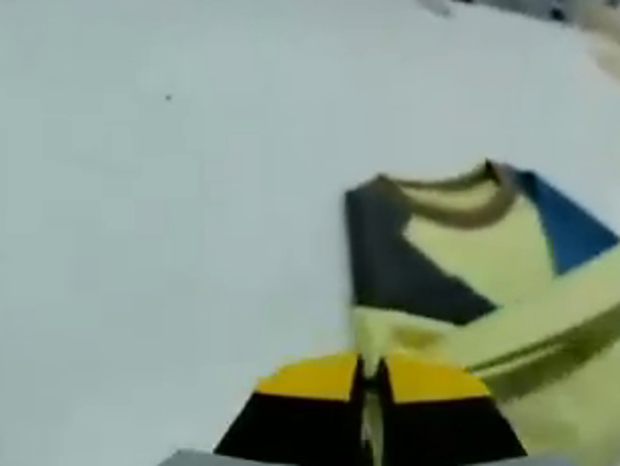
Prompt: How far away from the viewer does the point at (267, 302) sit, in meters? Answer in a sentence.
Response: Seen from the camera, the point at (267, 302) lies at a depth of 0.25 m.

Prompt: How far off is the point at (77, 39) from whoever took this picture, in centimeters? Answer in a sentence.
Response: The range from the camera to the point at (77, 39) is 47 cm.

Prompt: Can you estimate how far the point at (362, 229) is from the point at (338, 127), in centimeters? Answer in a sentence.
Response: The real-world distance between the point at (338, 127) and the point at (362, 229) is approximately 15 cm.

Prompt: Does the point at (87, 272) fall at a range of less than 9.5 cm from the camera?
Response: Nope

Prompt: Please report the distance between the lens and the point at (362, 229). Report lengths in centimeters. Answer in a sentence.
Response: From where the picture was taken, the point at (362, 229) is about 29 cm away.

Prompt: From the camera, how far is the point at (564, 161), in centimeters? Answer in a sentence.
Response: Measured from the camera, the point at (564, 161) is 44 cm away.

